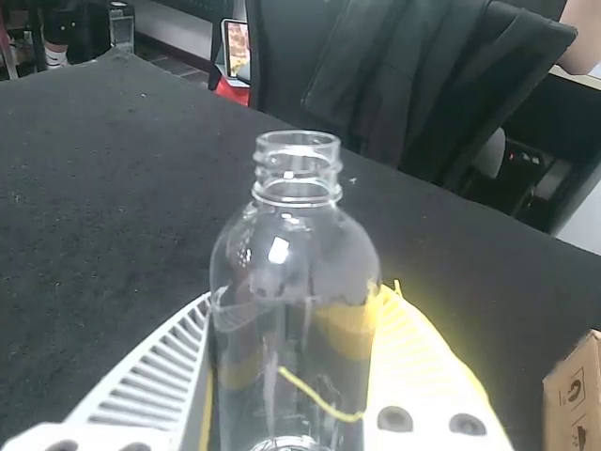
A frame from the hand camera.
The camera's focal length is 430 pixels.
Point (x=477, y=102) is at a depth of 577 mm.
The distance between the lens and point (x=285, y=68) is 650 mm.
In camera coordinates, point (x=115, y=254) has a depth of 318 mm.
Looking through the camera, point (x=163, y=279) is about 310 mm away.
